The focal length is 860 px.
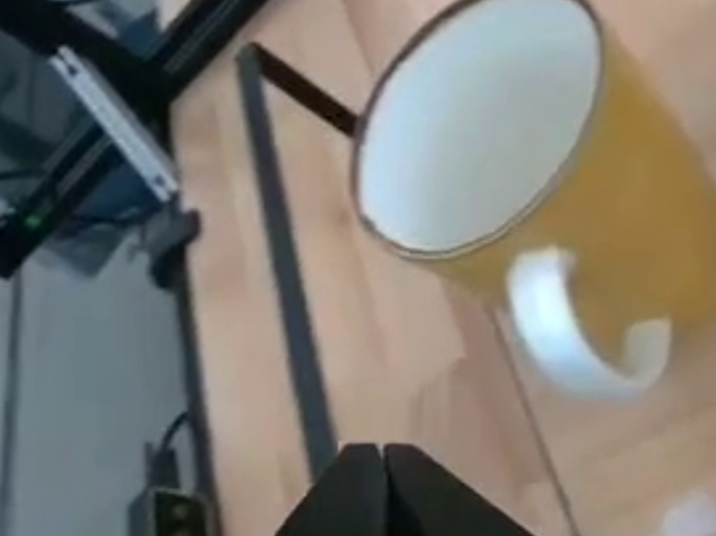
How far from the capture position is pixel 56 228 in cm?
84.4

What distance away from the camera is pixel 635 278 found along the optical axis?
0.265 meters

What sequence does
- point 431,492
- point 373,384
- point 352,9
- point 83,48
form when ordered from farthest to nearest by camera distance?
point 83,48, point 352,9, point 373,384, point 431,492

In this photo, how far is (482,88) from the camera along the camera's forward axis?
264mm

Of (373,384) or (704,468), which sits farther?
(373,384)

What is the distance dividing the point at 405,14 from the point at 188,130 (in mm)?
237

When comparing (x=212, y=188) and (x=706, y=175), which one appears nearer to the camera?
(x=706, y=175)

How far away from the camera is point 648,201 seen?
0.255m

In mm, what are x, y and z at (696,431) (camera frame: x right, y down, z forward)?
(112, 55, 285)

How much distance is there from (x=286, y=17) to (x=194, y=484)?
0.374 meters

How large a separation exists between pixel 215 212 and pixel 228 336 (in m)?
0.116

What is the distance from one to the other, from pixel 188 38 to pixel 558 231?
60.0 cm

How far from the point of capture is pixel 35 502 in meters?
2.182

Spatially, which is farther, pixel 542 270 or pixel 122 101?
pixel 122 101

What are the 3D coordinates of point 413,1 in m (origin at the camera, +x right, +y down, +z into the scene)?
(0.036, -0.176, 0.581)

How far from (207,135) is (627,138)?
507mm

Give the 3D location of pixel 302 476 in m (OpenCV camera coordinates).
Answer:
(-0.032, 0.118, 0.474)

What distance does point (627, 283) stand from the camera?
0.869 feet

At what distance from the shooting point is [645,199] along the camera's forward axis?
0.254m

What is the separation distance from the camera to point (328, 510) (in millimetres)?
82

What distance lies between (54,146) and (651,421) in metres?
0.686

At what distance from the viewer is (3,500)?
2.294 m

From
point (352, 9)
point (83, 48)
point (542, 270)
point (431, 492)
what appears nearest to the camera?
point (431, 492)
